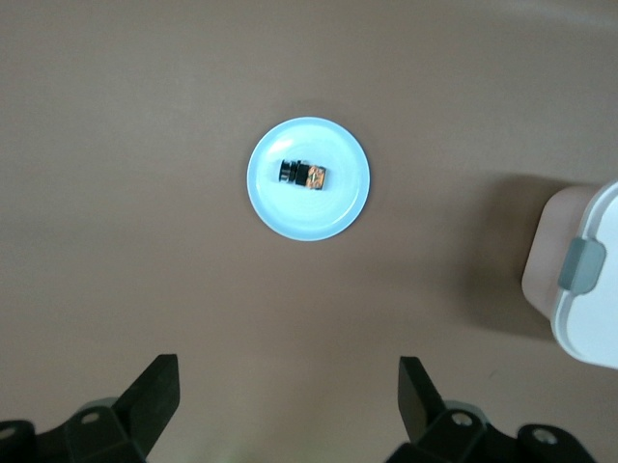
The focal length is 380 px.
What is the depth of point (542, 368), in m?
0.627
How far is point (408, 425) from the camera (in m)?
0.136
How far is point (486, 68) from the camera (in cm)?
54.3
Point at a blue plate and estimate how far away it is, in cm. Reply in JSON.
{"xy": [303, 214], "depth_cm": 59.1}
